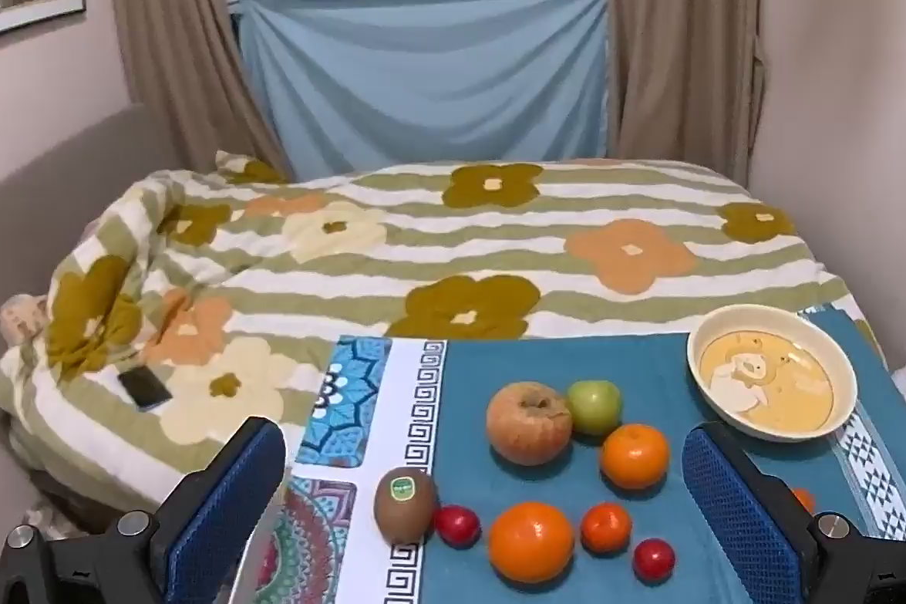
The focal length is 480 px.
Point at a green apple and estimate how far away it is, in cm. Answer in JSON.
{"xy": [594, 401], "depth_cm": 39.3}
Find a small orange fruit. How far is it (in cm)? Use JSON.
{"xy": [632, 453], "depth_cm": 34.6}
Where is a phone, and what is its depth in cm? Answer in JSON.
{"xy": [143, 387], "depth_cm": 70.9}
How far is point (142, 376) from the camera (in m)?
0.736
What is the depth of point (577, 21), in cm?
142.9
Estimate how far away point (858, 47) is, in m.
0.790
